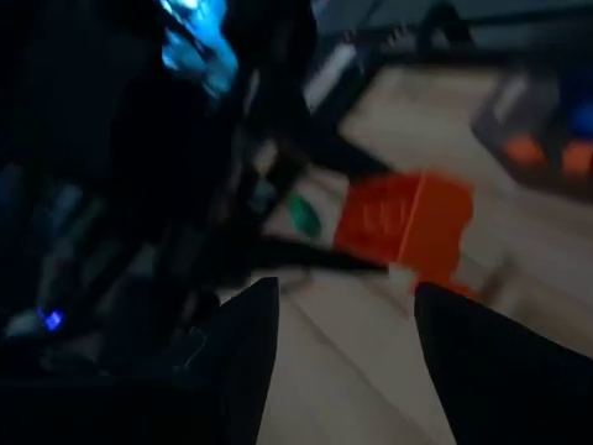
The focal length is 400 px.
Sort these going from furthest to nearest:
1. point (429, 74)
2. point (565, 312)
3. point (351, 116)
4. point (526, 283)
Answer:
point (351, 116) → point (429, 74) → point (526, 283) → point (565, 312)

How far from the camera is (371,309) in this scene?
428mm

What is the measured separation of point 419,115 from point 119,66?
0.479 meters

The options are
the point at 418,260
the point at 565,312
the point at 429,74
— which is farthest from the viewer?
the point at 429,74

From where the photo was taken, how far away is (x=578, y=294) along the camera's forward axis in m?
0.299

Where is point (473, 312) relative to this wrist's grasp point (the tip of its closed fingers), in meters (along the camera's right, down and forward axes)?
(0.021, -0.001, -0.027)

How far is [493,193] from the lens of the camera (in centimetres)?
39.8

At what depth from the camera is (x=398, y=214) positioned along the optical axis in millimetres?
130

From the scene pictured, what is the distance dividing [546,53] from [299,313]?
0.384 m

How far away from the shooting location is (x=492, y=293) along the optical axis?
34.6 centimetres

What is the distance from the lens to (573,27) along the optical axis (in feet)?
1.147

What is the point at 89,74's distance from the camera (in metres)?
0.133

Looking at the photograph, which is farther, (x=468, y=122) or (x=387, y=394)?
(x=468, y=122)

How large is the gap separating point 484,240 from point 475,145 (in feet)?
0.422

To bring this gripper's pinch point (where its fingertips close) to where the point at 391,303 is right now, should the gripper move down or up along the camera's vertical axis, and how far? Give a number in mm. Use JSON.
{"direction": "down", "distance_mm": 66}

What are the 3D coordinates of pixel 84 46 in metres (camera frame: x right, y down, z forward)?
(-0.067, -0.056, 0.130)

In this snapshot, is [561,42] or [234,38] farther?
[561,42]

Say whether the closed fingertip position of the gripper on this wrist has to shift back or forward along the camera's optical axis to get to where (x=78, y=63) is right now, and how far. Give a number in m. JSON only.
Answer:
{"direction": "forward", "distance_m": 0.024}

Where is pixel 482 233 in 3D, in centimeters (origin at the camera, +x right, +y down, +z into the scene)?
(18.3, 1.0, 38.4)

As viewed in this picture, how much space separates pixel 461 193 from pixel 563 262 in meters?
0.265

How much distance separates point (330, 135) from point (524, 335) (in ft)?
0.384

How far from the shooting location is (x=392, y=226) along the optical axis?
13.2 cm

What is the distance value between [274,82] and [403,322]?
298mm

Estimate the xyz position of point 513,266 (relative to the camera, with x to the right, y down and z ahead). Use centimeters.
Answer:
(19.3, 3.9, 34.6)

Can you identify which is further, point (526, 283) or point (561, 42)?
point (561, 42)

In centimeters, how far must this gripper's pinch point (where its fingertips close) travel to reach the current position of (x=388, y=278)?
33.9

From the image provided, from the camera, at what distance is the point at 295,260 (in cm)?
16.9
